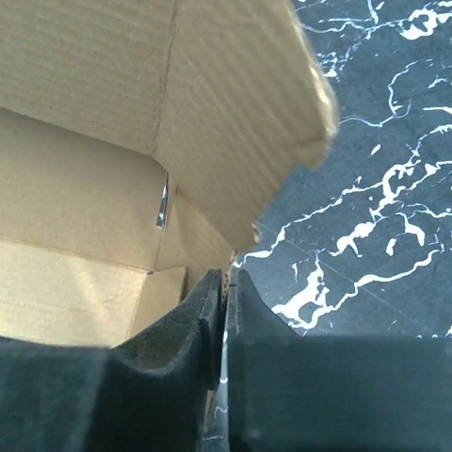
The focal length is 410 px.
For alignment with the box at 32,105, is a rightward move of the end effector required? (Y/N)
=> N.
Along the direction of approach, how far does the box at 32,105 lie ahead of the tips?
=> 17 mm.
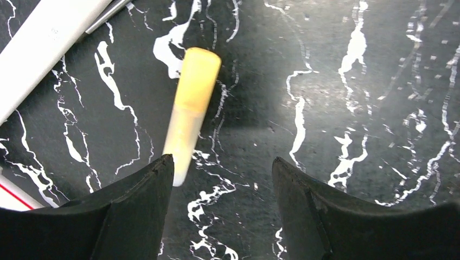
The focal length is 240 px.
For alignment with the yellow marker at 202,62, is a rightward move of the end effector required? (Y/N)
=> N.
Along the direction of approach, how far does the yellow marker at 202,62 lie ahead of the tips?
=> 50 mm.
